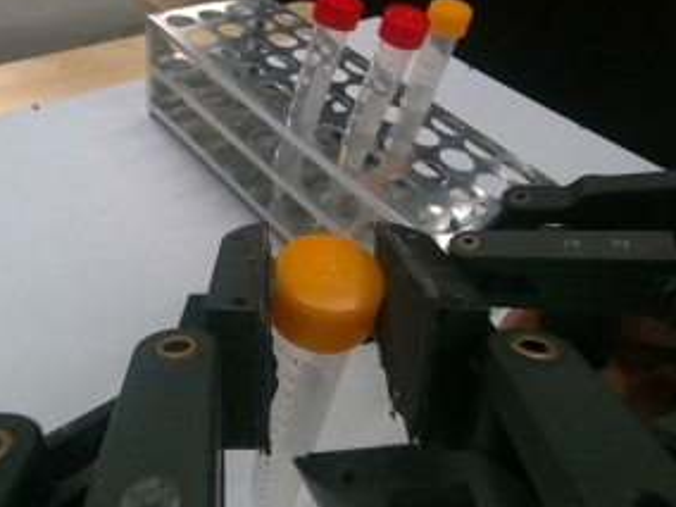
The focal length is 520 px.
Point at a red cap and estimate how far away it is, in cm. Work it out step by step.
Location: (336, 13)
Endpoints: (317, 3), (357, 16)
Apparent size = √((357 − 317)² + (16 − 3)²) = 42 px
Physical size ≈ 1.9 cm
Distance = focal length × physical size ÷ apparent size = 520 × 1.9 ÷ 42 = 23.5 cm
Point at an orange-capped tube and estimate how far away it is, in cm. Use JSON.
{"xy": [329, 279], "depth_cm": 10.4}
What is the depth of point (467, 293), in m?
0.080
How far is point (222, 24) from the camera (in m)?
0.334
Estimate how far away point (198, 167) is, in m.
0.346
